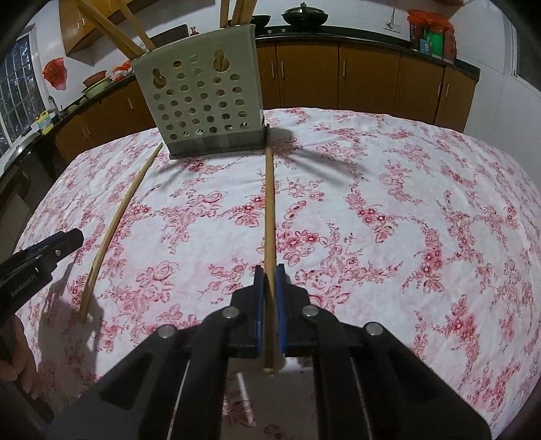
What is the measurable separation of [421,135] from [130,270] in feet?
1.381

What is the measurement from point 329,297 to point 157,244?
0.141 metres

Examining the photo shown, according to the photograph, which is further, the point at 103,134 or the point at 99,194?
the point at 103,134

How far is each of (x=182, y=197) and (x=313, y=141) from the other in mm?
163

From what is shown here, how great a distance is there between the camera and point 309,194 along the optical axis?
0.587 ft

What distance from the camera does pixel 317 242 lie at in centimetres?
14.7

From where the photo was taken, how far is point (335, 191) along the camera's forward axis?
179 millimetres

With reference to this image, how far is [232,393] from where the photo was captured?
86 millimetres

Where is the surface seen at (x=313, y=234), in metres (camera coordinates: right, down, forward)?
(0.033, 0.010, 0.152)

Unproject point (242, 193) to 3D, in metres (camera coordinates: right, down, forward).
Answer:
(-0.024, -0.025, 0.188)

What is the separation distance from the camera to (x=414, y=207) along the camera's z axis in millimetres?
158

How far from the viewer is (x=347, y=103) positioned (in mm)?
1157

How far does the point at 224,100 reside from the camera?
7.40 inches

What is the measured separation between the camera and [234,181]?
0.200 meters

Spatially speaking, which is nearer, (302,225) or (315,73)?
(302,225)

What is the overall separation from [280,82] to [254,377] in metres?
1.404

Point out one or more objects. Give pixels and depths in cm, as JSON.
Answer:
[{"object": "floral-clothed counter", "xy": [406, 203], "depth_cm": 16.2}, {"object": "utensil holder", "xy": [200, 98], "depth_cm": 18.5}]

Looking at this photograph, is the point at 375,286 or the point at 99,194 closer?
the point at 375,286
